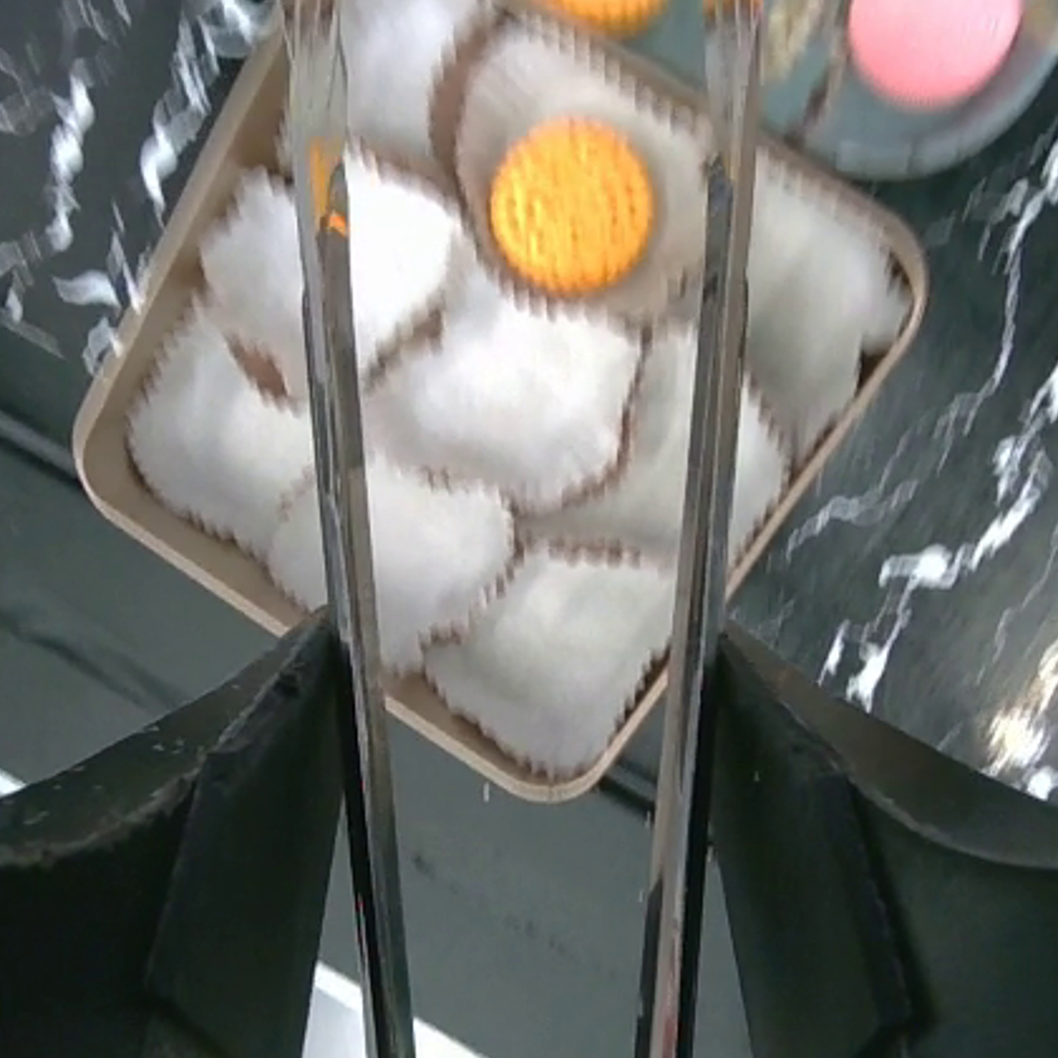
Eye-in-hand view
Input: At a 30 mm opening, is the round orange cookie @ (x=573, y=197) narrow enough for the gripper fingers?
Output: No
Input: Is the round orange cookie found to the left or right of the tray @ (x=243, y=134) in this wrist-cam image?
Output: right
